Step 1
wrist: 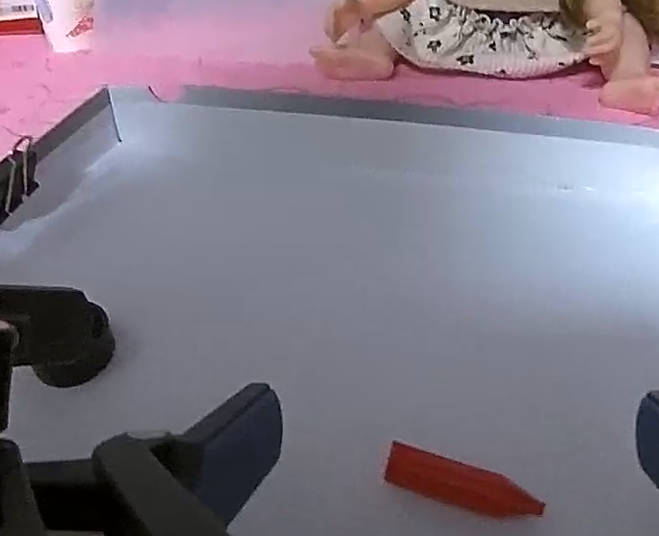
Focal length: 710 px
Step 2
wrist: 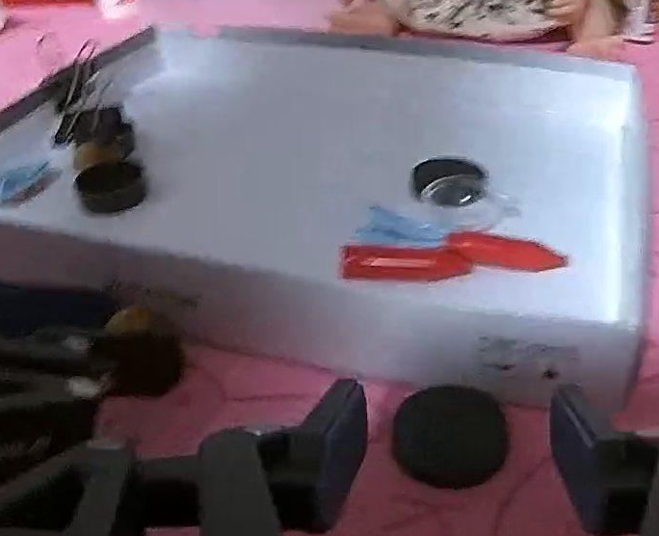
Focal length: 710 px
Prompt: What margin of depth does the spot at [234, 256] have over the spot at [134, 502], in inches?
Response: 7.6 inches

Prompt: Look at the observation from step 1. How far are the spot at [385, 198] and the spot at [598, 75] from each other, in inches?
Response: 8.0 inches

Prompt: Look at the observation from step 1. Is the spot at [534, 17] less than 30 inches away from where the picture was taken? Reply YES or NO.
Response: YES

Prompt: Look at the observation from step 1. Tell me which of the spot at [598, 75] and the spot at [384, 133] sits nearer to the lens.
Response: the spot at [384, 133]

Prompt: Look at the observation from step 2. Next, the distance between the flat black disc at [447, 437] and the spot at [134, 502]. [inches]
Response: 4.8 inches

